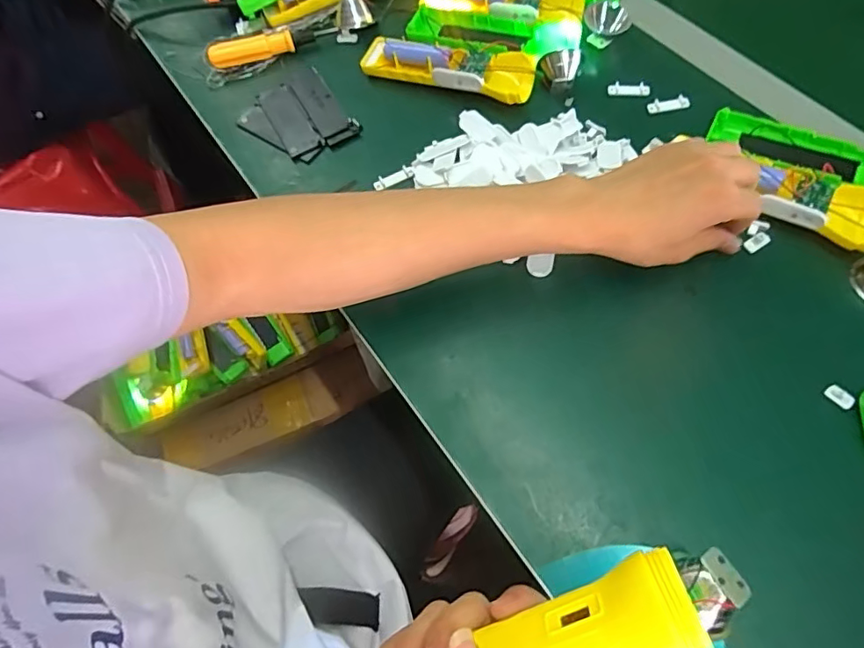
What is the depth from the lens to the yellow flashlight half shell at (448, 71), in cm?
50.6
